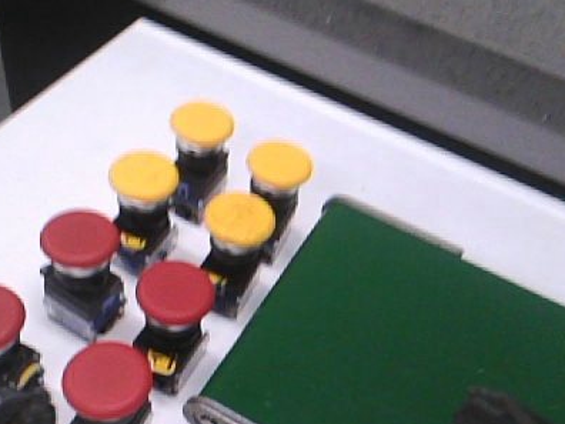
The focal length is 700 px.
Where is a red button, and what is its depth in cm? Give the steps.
Location: (109, 376)
Edges: (64, 395), (148, 367)
Apparent size = √((148 − 64)² + (395 − 367)²) = 89 px
Real size ≈ 3.7 cm
Depth = focal length × real size / apparent size = 700 × 3.7 / 89 = 29.1 cm
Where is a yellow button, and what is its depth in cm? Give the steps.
Location: (144, 176)
Edges: (110, 172), (179, 181)
Apparent size = √((179 − 110)² + (181 − 172)²) = 70 px
Real size ≈ 3.8 cm
Depth = focal length × real size / apparent size = 700 × 3.8 / 70 = 38.0 cm
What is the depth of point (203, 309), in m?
0.34
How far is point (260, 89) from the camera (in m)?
0.56
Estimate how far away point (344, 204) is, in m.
0.40
